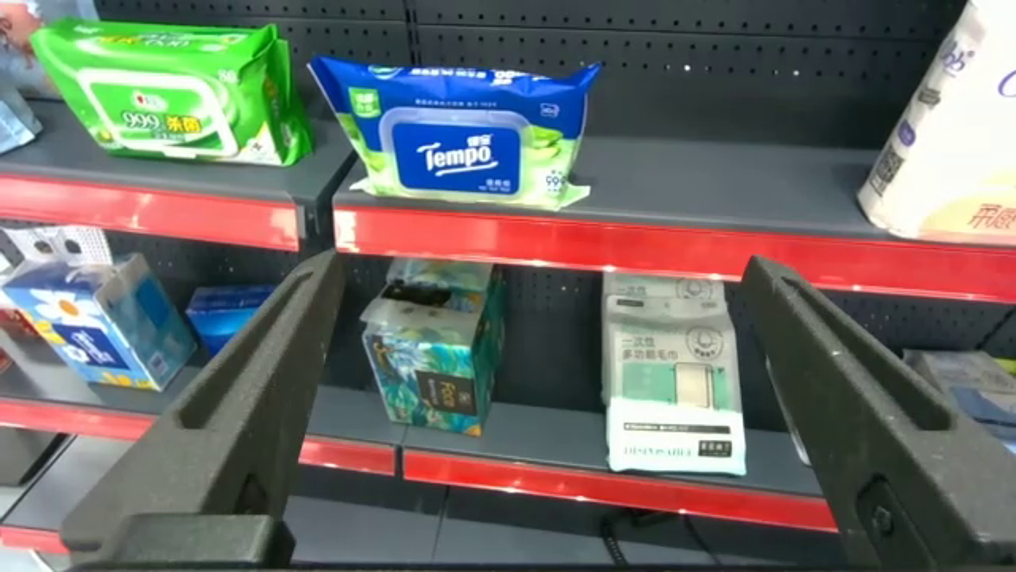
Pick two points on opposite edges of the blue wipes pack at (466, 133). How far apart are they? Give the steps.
Physical size ≈ 18.1 cm
Edges: (344, 129), (580, 137)
Size in pixels = √((580 − 344)² + (137 − 129)²) = 236 px
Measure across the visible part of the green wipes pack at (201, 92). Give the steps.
Physical size ≈ 19.3 cm
Edges: (59, 88), (297, 96)
Size in pixels = √((297 − 59)² + (96 − 88)²) = 238 px
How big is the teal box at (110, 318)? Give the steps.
Physical size ≈ 20.6 cm
Edges: (62, 262), (167, 385)
Size in pixels = √((167 − 62)² + (385 − 262)²) = 162 px
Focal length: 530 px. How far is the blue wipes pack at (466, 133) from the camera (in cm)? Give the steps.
Depth = focal length × physical size / size in pixels = 530 × 18.1 / 236 = 40.6 cm
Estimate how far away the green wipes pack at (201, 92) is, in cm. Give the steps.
Depth = focal length × physical size / size in pixels = 530 × 19.3 / 238 = 43.0 cm
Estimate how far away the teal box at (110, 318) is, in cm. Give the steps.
Depth = focal length × physical size / size in pixels = 530 × 20.6 / 162 = 67.4 cm
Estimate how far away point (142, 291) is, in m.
0.700
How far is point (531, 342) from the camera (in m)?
0.816
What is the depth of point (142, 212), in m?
0.452
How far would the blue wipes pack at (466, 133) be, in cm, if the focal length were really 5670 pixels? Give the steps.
Depth = focal length × physical size / size in pixels = 5670 × 18.1 / 236 = 434.9 cm
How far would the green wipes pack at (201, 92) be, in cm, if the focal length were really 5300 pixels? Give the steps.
Depth = focal length × physical size / size in pixels = 5300 × 19.3 / 238 = 429.8 cm
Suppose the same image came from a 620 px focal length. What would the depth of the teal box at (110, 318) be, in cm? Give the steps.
Depth = focal length × physical size / size in pixels = 620 × 20.6 / 162 = 78.8 cm
